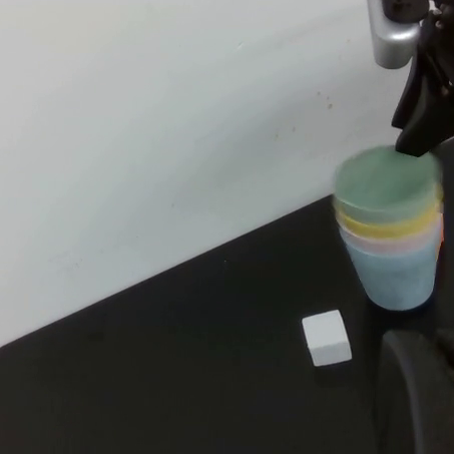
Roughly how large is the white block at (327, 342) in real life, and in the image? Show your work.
Actual size ≈ 4.4 cm
Edges: (320, 313), (333, 363)
Apparent size = sqrt((333 - 320)^2 + (363 - 313)^2) = 52 px
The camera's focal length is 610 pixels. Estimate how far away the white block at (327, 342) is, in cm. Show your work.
Distance from the camera = focal length * actual size / apparent size = 610 * 4.4 / 52 = 51.6 cm
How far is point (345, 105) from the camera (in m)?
0.66
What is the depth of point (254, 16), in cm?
56.4
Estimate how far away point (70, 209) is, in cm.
61.9
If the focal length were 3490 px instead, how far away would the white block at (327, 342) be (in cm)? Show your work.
Distance from the camera = focal length * actual size / apparent size = 3490 * 4.4 / 52 = 295.3 cm
